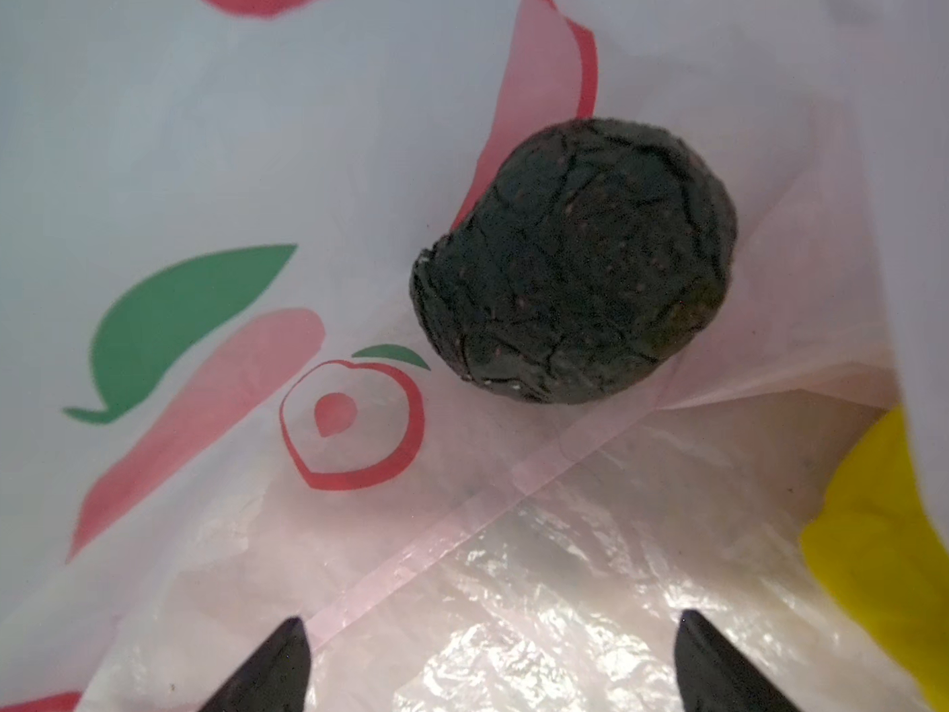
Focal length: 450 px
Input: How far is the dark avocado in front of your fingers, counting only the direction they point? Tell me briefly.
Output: About 0.029 m along the axis.
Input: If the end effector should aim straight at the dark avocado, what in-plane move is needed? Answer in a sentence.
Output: The move is 0.018 m to the right and 0.066 m up.
